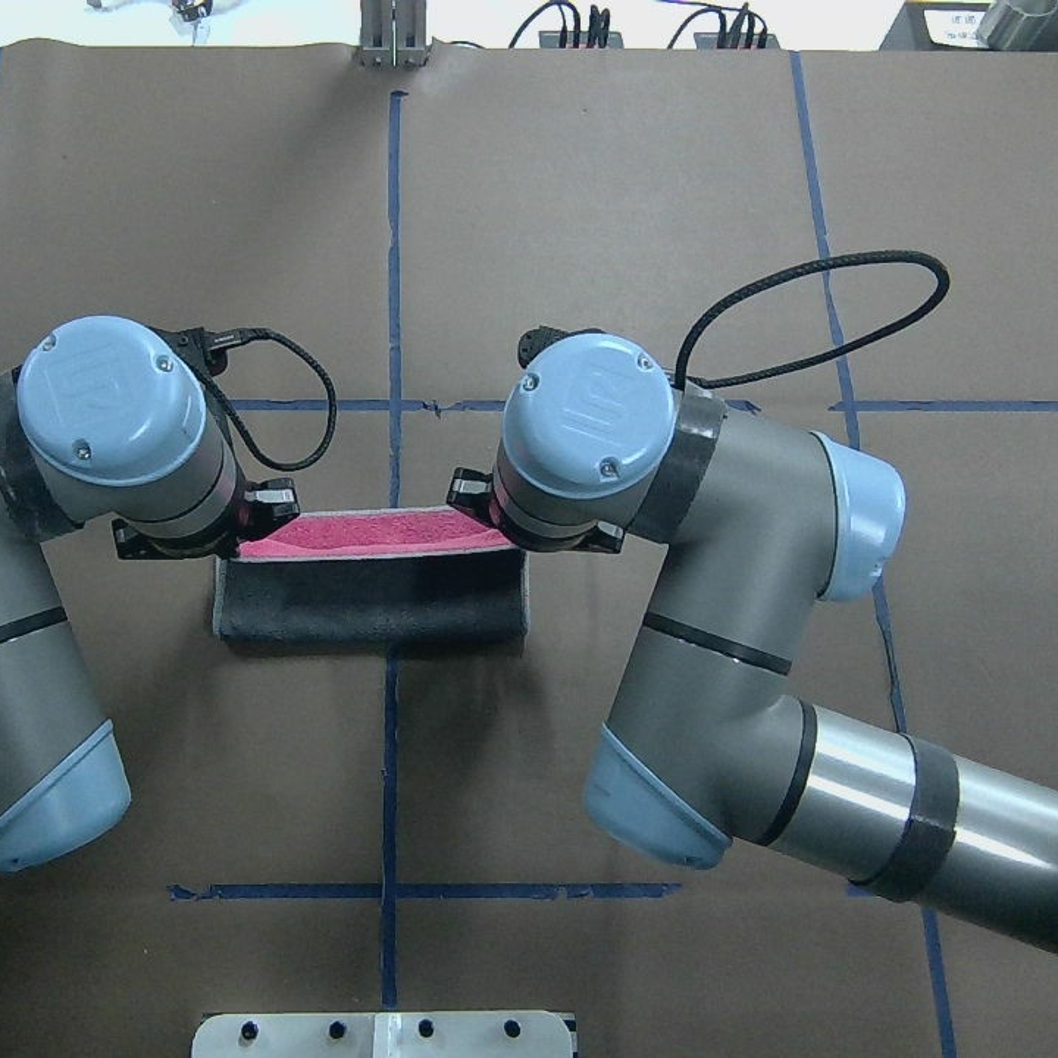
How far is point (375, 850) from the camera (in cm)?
76.5
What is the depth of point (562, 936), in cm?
74.7
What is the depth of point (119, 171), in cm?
98.1
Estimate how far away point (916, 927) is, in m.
0.753
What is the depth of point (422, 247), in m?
0.955
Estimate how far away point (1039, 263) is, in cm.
95.4
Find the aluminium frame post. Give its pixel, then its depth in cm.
(393, 33), 98.9 cm
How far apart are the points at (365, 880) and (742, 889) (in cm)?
27.9
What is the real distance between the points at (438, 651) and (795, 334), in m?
0.439
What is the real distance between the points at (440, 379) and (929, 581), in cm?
44.1
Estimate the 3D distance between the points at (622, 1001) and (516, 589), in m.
0.307
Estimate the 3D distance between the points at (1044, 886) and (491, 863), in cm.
38.5
